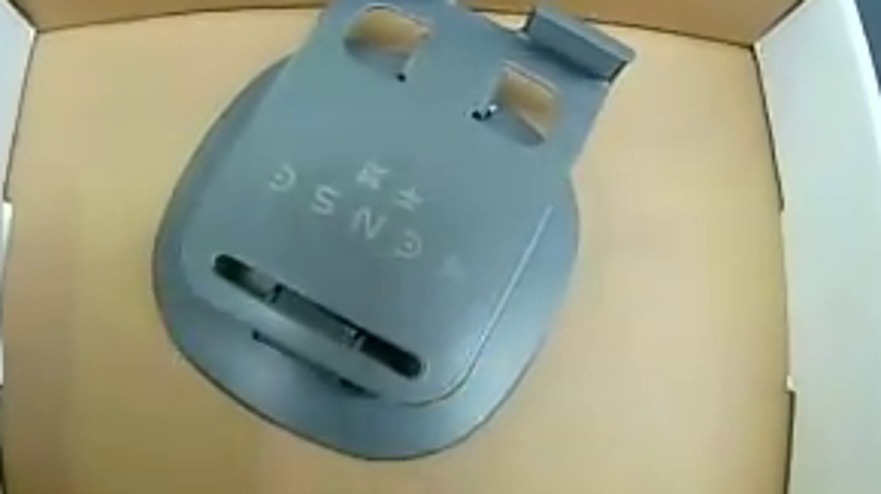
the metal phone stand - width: 8 cm
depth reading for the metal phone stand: 11 cm
